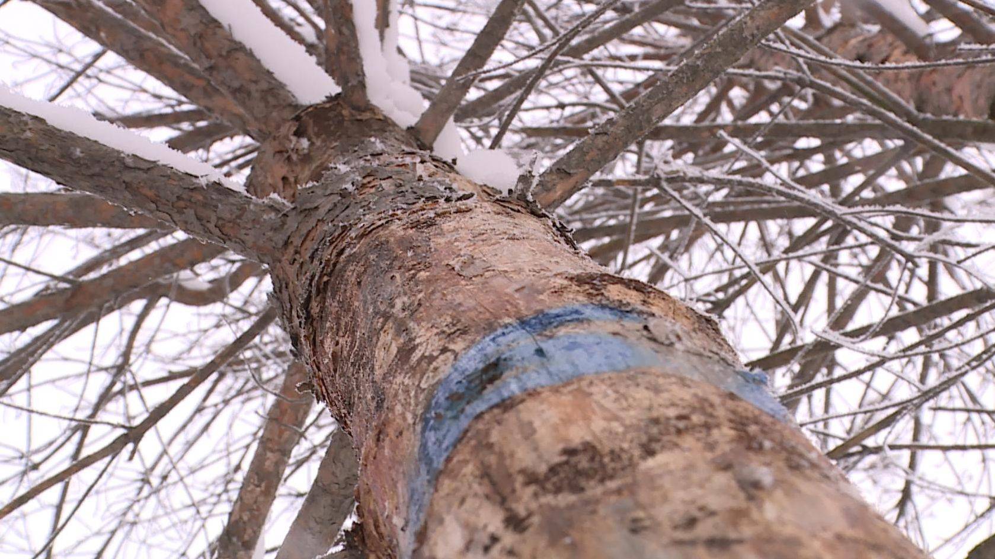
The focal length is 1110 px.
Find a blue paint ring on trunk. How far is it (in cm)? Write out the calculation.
Location: (536, 370)
Edge pixels: (423, 418), (760, 373)
Size in pixels = sqrt((760 - 423)^2 + (418 - 373)^2) = 340 px
Actual size: about 24.1 cm
Depth = focal length * actual size / size in pixels = 1110 * 24.1 / 340 = 78.7 cm
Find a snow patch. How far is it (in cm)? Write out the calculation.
Location: (489, 168)
Edge pixels: (456, 160), (517, 175)
Size in pixels = sqrt((517 - 456)^2 + (175 - 160)^2) = 63 px
Actual size: about 7.6 cm
Depth = focal length * actual size / size in pixels = 1110 * 7.6 / 63 = 133.9 cm
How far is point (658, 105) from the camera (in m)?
1.21
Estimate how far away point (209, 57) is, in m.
1.60
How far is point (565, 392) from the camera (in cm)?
75.0
